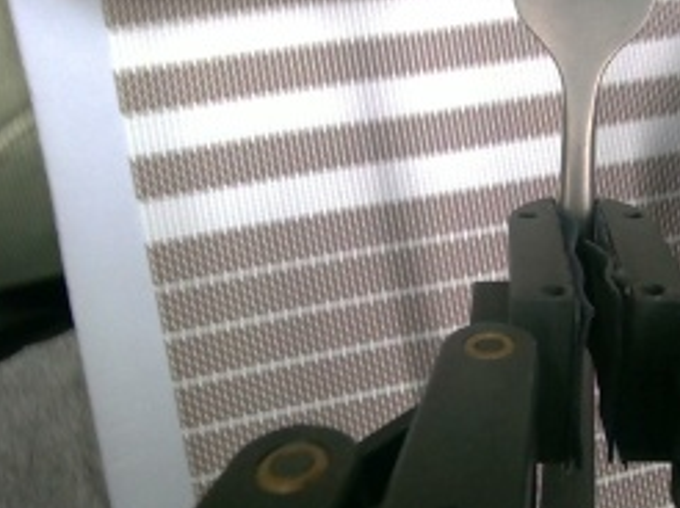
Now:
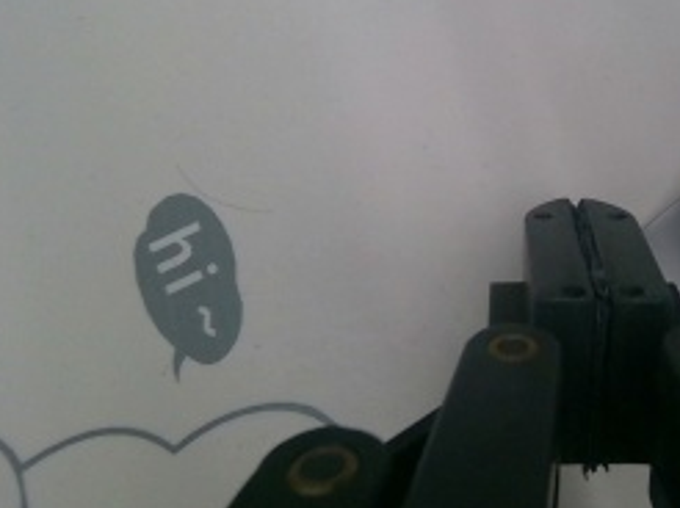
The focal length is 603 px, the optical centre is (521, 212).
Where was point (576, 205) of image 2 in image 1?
moved
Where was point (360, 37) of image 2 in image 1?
out of view
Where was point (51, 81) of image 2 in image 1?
out of view
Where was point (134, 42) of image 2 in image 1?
out of view
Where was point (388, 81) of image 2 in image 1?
out of view
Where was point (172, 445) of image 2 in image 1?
out of view
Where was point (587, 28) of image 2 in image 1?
out of view
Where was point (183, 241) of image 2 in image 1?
out of view
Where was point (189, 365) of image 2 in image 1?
out of view
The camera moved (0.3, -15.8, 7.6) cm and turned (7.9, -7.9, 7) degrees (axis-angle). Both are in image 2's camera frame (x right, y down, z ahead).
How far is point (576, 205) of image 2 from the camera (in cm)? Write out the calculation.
In image 1: it moved, so can't triangulate
Estimated depth ≈ 11.6 cm
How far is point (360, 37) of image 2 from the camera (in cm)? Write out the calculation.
In image 1: out of view, so can't triangulate
Estimated depth ≈ 12.0 cm
